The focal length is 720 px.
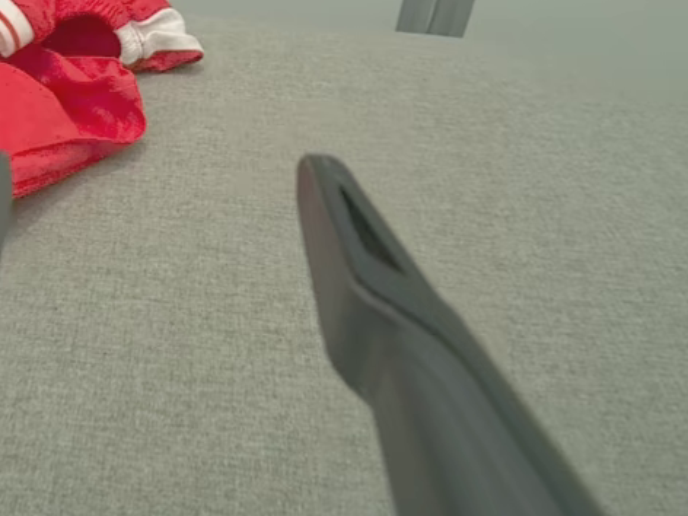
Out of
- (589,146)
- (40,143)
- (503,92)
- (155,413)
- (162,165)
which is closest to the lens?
(155,413)

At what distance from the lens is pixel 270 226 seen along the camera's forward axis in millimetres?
292

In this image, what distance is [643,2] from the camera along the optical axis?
2.688 feet

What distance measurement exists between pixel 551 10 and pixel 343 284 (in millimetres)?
802

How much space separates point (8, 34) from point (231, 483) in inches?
8.31

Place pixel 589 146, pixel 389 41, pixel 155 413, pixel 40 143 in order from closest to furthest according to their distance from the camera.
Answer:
pixel 155 413, pixel 40 143, pixel 589 146, pixel 389 41

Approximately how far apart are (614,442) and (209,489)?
0.414 feet

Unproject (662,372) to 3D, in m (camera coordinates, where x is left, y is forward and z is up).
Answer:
(-0.103, 0.283, -0.036)

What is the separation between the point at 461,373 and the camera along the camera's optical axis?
0.079m

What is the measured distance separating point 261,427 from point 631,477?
10.9cm

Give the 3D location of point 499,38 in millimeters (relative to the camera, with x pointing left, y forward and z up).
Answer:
(-169, 825, 243)

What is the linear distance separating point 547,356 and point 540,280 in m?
0.037

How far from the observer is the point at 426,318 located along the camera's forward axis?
0.084m

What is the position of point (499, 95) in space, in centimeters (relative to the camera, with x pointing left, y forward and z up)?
(-8.5, 42.3, 9.2)

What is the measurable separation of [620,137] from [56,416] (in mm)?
316

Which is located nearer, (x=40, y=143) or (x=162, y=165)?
(x=40, y=143)

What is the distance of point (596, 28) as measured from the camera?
0.833 metres

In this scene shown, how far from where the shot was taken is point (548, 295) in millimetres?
298

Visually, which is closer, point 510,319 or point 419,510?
point 419,510

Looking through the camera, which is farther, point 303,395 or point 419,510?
point 303,395

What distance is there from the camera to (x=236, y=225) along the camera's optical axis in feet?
0.950

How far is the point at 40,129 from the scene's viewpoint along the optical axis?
0.279 metres

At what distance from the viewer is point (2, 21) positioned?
0.928 ft
